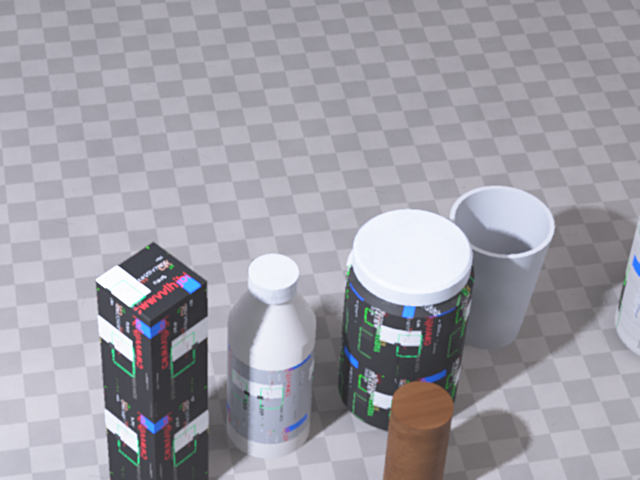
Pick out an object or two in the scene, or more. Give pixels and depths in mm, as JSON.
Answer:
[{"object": "cylinder", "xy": [418, 432], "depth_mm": 1009}, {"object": "jar", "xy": [403, 310], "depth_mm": 1022}]

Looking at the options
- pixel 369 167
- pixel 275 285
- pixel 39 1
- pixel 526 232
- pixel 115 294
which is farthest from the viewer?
pixel 39 1

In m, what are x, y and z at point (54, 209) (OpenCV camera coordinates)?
(-0.199, -0.023, 1.246)

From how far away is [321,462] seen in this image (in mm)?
1086

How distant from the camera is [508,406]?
1.13m

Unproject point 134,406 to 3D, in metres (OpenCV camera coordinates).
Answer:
(-0.109, 0.098, 0.980)

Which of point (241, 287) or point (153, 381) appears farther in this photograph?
point (241, 287)

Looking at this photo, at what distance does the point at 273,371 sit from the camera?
1026 mm

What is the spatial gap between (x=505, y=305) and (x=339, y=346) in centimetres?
12.1

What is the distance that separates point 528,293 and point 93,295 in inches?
12.11

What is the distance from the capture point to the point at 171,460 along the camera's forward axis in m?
1.01

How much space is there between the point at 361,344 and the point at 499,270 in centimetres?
11.0

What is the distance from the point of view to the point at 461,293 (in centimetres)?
103.4

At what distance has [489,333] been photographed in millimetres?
1149

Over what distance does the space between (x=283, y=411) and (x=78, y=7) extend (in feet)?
1.69

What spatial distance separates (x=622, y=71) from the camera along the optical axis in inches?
54.95

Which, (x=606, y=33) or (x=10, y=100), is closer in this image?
(x=10, y=100)

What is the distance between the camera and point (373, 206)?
1263 millimetres
